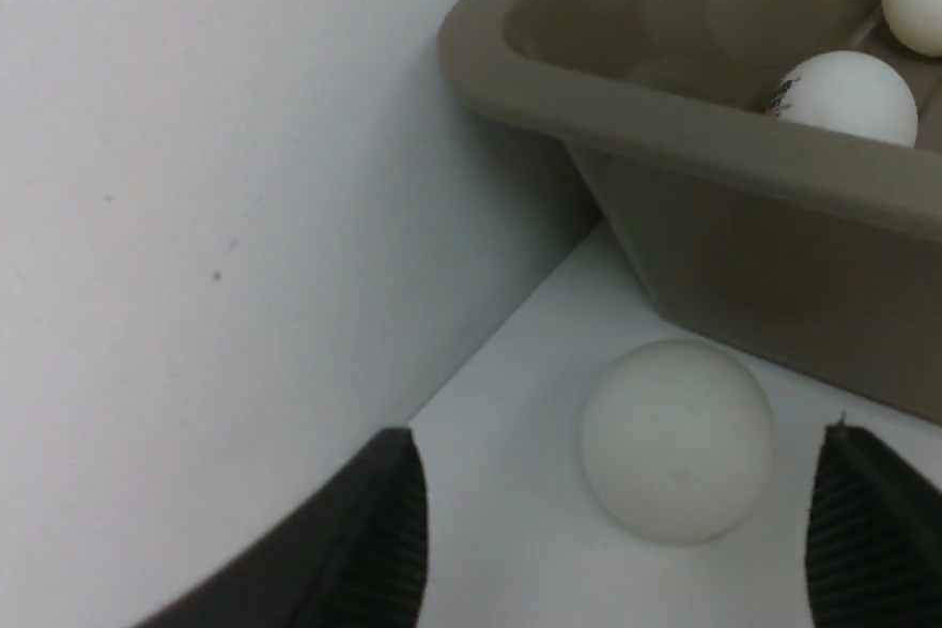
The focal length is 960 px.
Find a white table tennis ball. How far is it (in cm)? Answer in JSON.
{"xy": [844, 94], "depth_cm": 26.2}
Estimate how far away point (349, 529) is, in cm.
9.0
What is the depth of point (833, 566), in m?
0.107
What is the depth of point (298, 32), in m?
0.191
